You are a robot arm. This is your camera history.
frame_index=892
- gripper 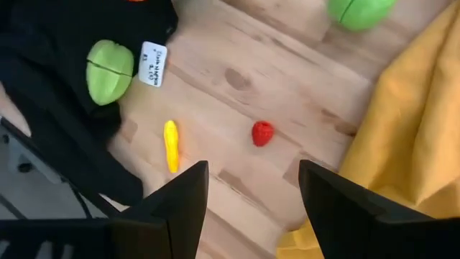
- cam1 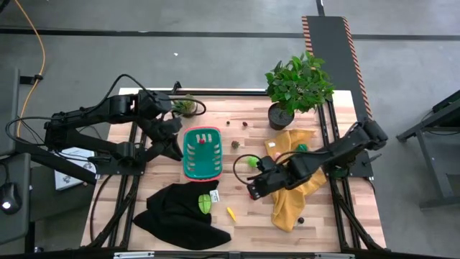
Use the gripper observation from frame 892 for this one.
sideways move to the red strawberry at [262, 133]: Right: 1.9 cm.
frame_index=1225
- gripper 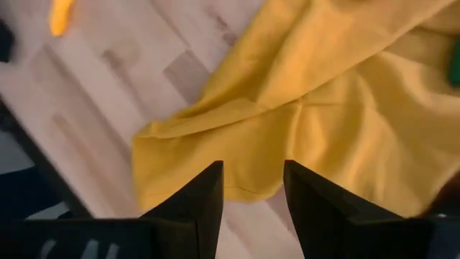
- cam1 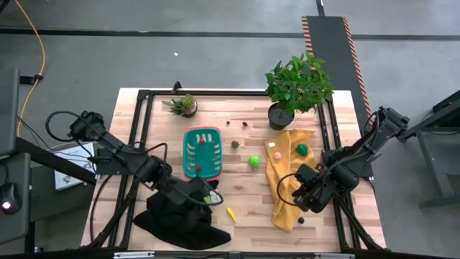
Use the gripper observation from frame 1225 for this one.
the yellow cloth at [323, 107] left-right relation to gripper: Right.
